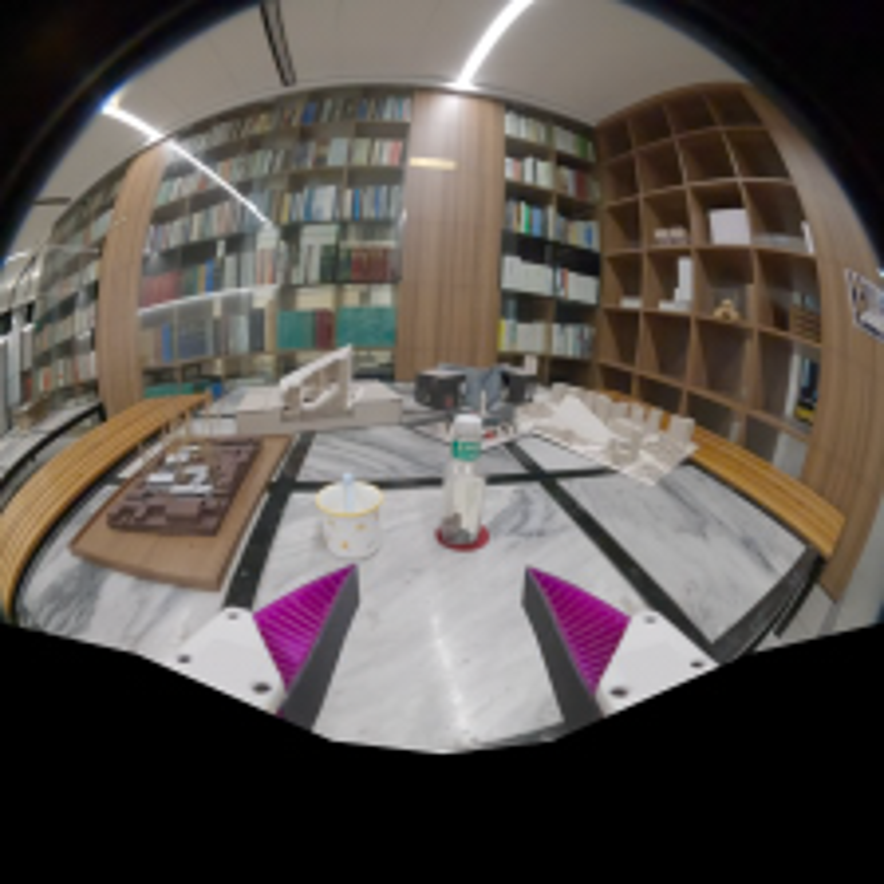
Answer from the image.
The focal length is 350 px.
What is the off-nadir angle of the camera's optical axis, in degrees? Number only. 69
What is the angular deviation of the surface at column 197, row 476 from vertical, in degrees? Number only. 87
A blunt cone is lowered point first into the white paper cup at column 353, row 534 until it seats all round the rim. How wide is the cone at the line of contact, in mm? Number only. 87
